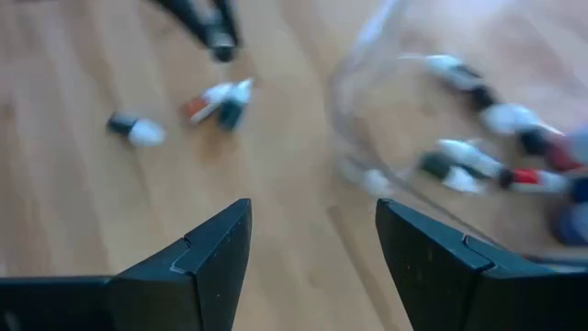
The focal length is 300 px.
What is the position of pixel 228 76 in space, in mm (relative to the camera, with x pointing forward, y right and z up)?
(285, -62, 84)

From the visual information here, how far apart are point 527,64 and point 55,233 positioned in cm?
45.6

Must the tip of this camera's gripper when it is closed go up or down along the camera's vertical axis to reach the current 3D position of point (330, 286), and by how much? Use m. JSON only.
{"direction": "down", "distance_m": 0.078}

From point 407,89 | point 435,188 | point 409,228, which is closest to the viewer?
point 409,228

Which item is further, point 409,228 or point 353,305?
point 353,305

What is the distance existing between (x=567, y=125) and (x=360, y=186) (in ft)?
0.67

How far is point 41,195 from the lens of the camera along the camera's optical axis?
0.831ft

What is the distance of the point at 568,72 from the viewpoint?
28.7 cm

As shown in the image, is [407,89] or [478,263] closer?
[478,263]

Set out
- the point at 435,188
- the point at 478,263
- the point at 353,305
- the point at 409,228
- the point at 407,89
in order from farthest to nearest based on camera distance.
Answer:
the point at 407,89, the point at 435,188, the point at 353,305, the point at 409,228, the point at 478,263

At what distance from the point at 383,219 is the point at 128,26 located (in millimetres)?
323

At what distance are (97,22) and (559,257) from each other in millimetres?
476

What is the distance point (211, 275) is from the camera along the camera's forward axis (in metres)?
0.07

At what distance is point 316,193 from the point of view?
25.5 centimetres

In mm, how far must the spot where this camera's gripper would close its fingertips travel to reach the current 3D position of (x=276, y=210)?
146

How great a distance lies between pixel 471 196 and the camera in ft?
0.84

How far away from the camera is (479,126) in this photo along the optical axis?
0.27 metres

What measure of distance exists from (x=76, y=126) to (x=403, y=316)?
32.5cm

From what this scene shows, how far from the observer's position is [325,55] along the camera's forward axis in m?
0.29

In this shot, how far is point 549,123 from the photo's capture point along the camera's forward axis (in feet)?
0.89

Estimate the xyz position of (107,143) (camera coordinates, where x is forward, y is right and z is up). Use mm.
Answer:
(266, -166, 19)

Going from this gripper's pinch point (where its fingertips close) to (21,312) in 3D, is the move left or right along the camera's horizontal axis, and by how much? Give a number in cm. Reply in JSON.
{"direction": "left", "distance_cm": 4.2}

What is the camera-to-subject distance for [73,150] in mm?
264

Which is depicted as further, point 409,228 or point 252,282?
point 252,282

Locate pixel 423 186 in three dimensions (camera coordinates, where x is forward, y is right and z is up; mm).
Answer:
(257, 113, -19)

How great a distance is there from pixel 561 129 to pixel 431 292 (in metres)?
0.30

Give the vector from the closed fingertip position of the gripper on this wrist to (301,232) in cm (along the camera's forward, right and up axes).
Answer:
(13.7, -0.3, -3.7)
